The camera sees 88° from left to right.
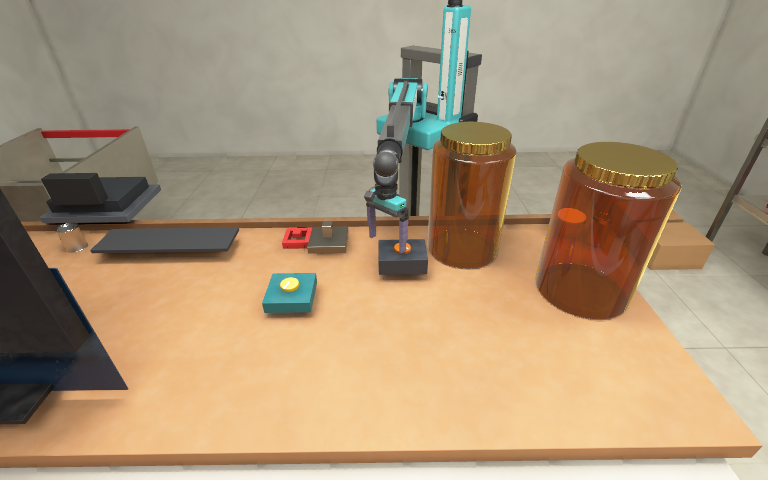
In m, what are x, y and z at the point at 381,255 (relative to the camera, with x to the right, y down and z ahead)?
(-0.008, 0.051, 1.301)

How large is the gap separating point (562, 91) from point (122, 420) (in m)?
4.44

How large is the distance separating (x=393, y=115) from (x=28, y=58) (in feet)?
13.58

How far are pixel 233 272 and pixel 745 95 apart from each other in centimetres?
451.1

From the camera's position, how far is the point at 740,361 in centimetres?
205.4

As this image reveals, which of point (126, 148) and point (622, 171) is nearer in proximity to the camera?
point (622, 171)

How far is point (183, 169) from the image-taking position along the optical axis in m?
4.18

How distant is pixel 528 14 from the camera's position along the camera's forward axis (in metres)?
3.71

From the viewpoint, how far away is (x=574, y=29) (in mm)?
3778

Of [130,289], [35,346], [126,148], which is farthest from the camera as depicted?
[126,148]

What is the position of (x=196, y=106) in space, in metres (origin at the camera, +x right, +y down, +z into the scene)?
(-1.951, -1.389, 4.152)

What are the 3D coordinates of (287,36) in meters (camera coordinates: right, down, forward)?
(-0.918, -1.935, 3.795)

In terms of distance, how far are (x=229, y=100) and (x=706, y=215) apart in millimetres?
4496

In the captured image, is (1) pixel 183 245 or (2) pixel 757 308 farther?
(2) pixel 757 308

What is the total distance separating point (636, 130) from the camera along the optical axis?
432.6 cm

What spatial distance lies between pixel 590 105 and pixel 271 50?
3.29 metres

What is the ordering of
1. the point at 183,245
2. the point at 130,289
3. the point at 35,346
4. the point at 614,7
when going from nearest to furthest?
the point at 35,346 → the point at 130,289 → the point at 183,245 → the point at 614,7

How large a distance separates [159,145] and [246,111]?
42.85 inches

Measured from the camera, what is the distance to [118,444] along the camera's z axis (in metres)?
0.88

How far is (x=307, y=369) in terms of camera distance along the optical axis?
1.04 m

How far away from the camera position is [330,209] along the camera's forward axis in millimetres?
3429

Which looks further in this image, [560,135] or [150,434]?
[560,135]

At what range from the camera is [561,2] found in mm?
3655
